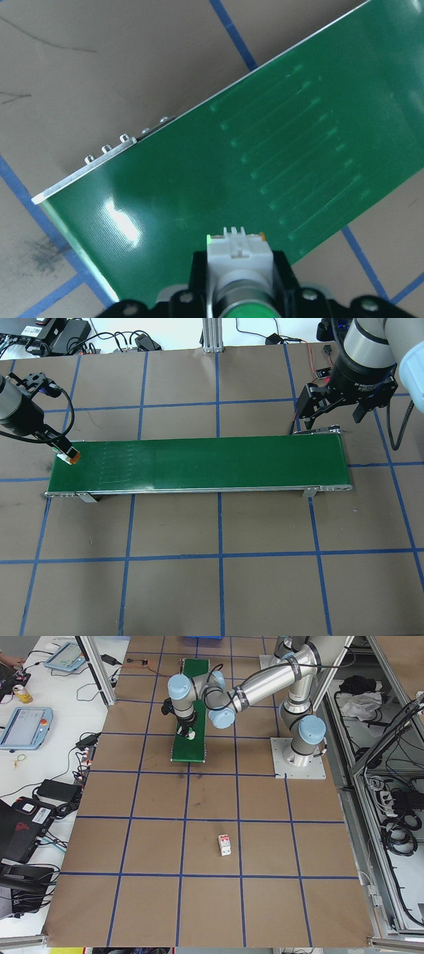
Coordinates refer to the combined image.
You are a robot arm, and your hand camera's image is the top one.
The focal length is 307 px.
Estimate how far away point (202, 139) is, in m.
0.232
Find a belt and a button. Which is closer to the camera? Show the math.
Belt: pixel (278, 165), depth ≈ 24.7 cm
Button: pixel (240, 271), depth ≈ 14.0 cm
Depths: 14.0 < 24.7
Closer: button
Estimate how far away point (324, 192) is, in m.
0.257
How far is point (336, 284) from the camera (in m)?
0.343
